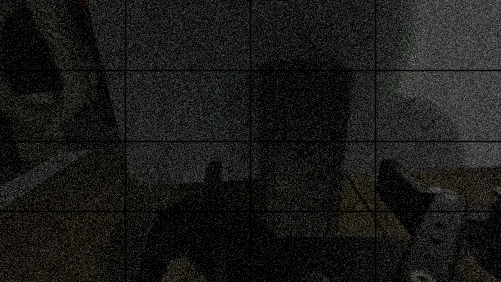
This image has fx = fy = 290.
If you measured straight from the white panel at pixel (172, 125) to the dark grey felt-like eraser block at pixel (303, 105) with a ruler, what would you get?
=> Somewhere around 94 mm.
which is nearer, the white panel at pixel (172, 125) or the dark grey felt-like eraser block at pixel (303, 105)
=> It's the dark grey felt-like eraser block.
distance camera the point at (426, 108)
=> 186 mm or so.
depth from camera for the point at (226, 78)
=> Around 186 mm.
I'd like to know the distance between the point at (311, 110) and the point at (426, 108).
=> The distance is about 86 mm.
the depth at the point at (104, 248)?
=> The depth is 568 mm.
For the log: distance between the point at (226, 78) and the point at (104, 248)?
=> 534 mm
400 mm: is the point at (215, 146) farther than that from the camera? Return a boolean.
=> False
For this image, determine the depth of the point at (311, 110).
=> Roughly 156 mm.
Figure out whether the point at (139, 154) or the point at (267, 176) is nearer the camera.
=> The point at (267, 176) is closest.
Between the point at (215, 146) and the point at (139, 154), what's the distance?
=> I get 56 mm.
